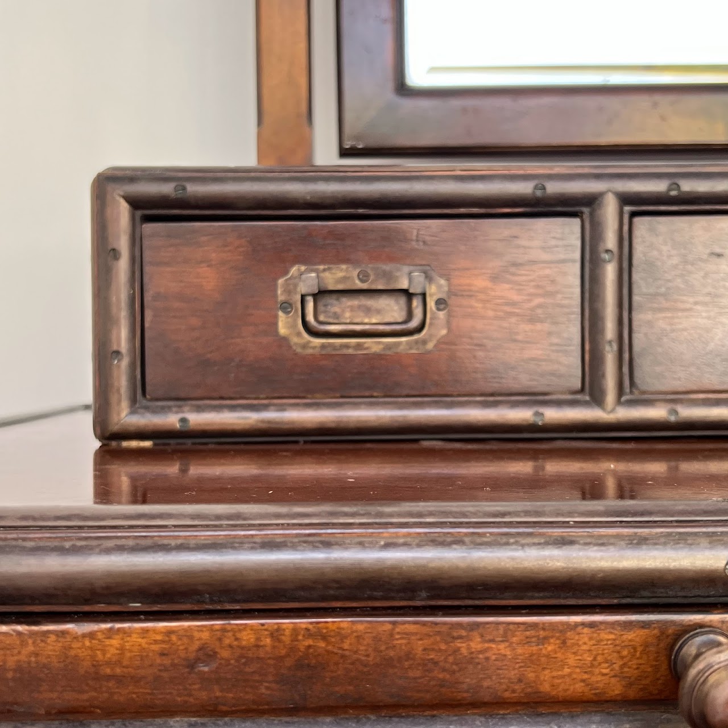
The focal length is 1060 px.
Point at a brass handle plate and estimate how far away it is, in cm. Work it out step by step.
Location: (363, 309)
Opposite edges: (278, 309), (447, 309)
Size in pixels = 447 − 278 = 169 px
Real size ≈ 9.2 cm
Depth = focal length × real size ÷ size in pixels = 1060 × 9.2 ÷ 169 = 57.7 cm
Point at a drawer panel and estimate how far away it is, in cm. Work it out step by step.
Location: (262, 362)
Opposite edges: (145, 311), (579, 303)
Size in pixels = √((579 − 145)² + (311 − 303)²) = 434 px
Real size ≈ 23.5 cm
Depth = focal length × real size ÷ size in pixels = 1060 × 23.5 ÷ 434 = 57.4 cm
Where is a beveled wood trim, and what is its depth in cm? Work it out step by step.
Location: (606, 303)
Opposite edges: (606, 410), (608, 191)
Size in pixels = √((608 − 606)² + (410 − 191)²) = 219 px
Real size ≈ 11.8 cm
Depth = focal length × real size ÷ size in pixels = 1060 × 11.8 ÷ 219 = 57.1 cm
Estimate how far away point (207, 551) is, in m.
0.420
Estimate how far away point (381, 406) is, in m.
0.577
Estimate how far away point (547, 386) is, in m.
0.581
